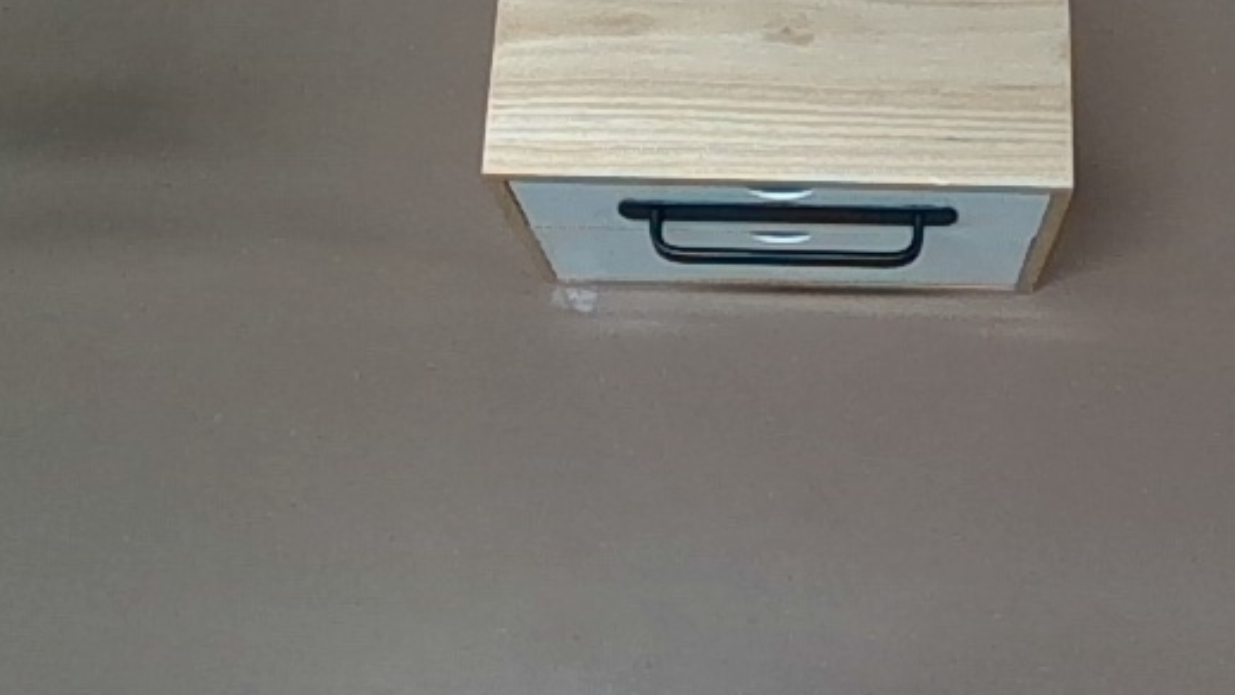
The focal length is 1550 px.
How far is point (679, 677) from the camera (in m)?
1.025
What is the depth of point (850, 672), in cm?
102.6
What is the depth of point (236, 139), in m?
1.149
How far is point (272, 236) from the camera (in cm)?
112.4
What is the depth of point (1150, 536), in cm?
105.2
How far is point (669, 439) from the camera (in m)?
1.078
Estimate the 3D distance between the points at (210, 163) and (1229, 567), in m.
0.782
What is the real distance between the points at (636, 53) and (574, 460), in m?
0.301
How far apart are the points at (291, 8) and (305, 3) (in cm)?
1.1
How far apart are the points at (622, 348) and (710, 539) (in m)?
0.149
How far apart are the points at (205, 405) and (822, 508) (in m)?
0.436
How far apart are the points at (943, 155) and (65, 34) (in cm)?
70.3
